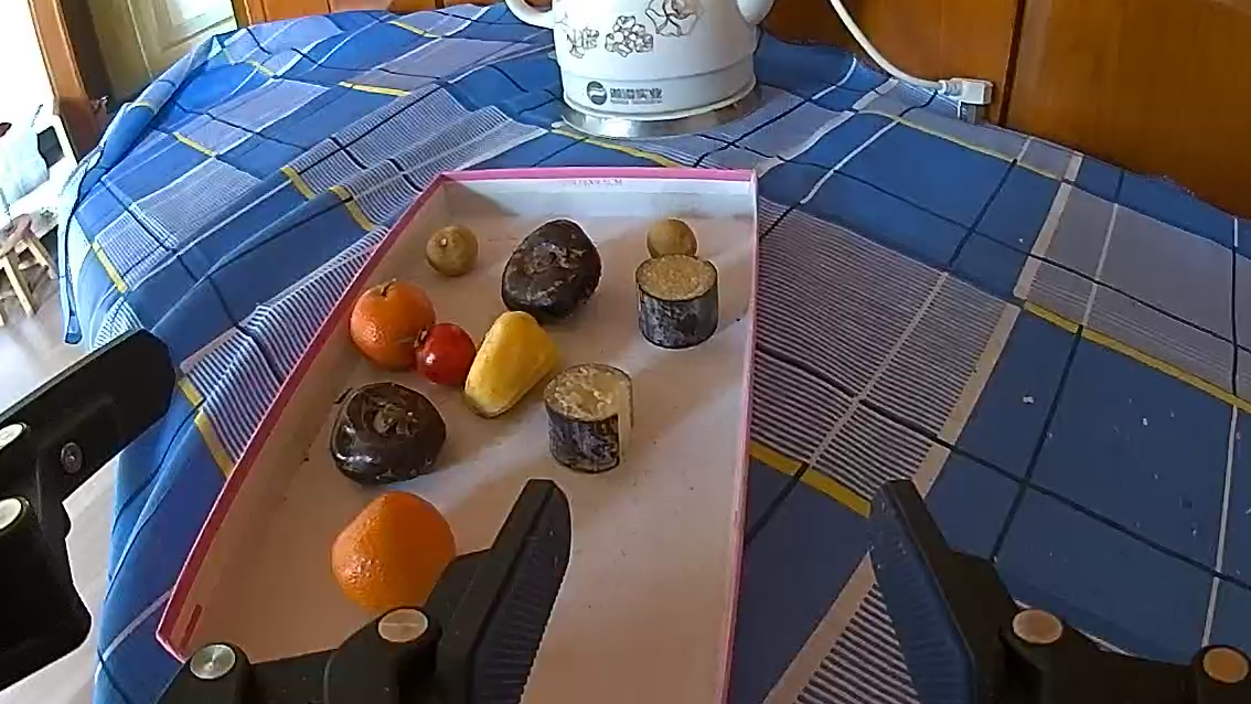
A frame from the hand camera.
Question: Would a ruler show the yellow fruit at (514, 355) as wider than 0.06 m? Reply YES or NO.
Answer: NO

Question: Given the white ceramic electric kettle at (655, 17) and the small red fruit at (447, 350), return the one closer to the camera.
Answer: Looking at the white ceramic electric kettle at (655, 17) and the small red fruit at (447, 350), what sits nearer the lens is the small red fruit.

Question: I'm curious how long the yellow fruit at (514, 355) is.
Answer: The overall length of the yellow fruit at (514, 355) works out to 0.041 m.

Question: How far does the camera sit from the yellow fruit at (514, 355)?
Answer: The z-distance from the camera to the yellow fruit at (514, 355) is 0.255 m.

